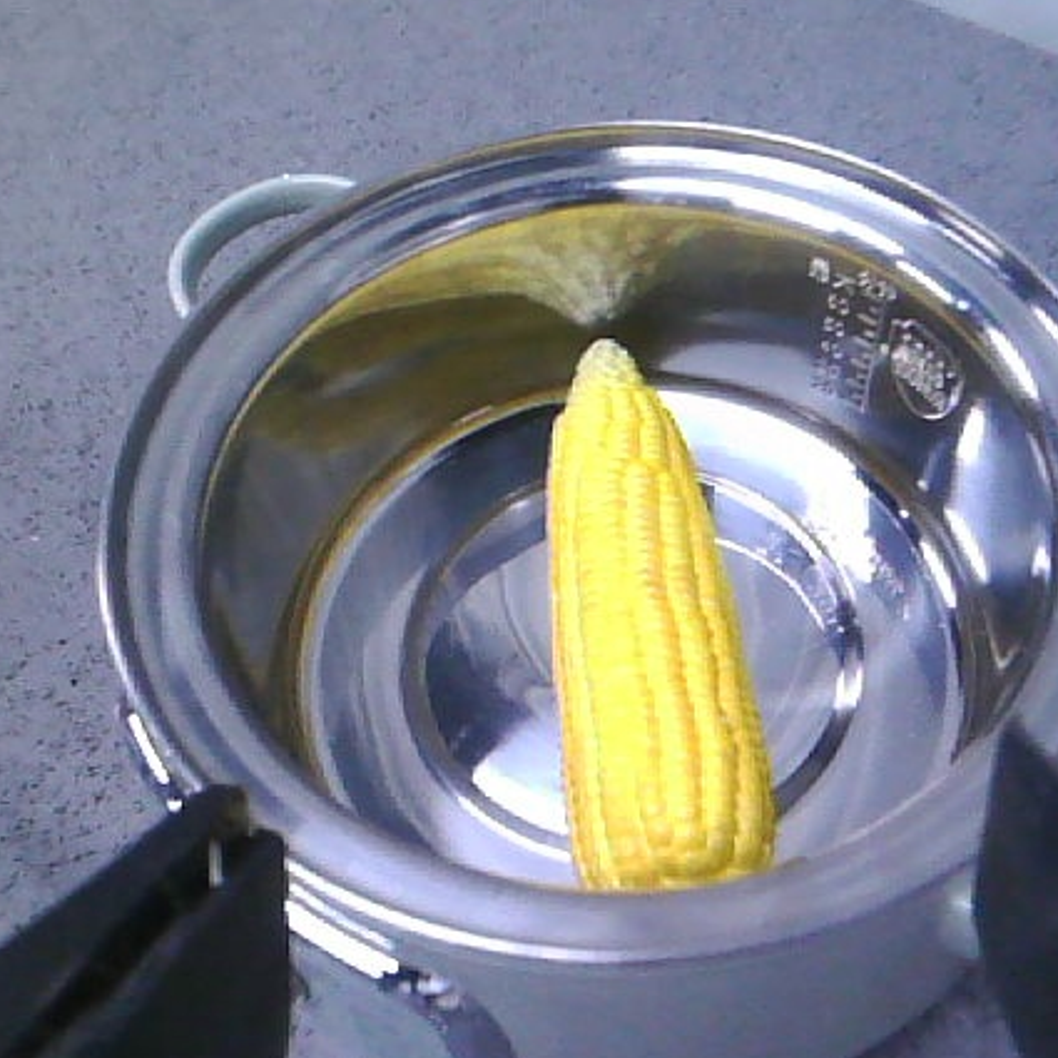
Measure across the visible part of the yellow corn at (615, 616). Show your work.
Actual size ~ 4.8 cm
Opposite edges: (550, 624), (735, 604)
Size in the image = sqrt((735 - 550)**2 + (624 - 604)**2) = 186 px
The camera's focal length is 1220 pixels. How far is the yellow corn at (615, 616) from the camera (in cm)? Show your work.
Distance from the camera = focal length * actual size / size in the image = 1220 * 4.8 / 186 = 31.5 cm
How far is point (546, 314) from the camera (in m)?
0.371
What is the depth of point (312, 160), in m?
0.559
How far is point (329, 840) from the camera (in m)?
0.232
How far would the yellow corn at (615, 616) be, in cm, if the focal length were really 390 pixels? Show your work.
Distance from the camera = focal length * actual size / size in the image = 390 * 4.8 / 186 = 10.1 cm
